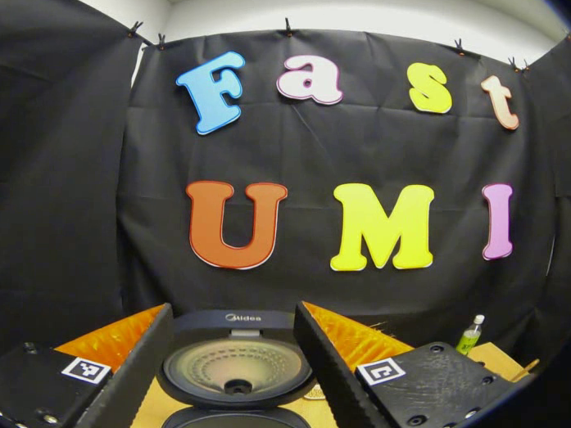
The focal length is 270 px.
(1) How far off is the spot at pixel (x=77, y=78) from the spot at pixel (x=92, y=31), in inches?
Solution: Estimated: 9.7 in.
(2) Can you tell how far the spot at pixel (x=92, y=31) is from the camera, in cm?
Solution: 50.5 cm.
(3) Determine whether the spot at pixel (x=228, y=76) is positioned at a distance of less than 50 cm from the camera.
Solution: No
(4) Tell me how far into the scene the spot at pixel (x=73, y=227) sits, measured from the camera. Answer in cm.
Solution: 59.2 cm from the camera.
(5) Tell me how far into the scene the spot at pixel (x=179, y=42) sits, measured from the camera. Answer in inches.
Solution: The depth is 32.5 in.
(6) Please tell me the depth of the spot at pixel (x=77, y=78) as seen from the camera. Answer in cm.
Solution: I'd say 52.8 cm.
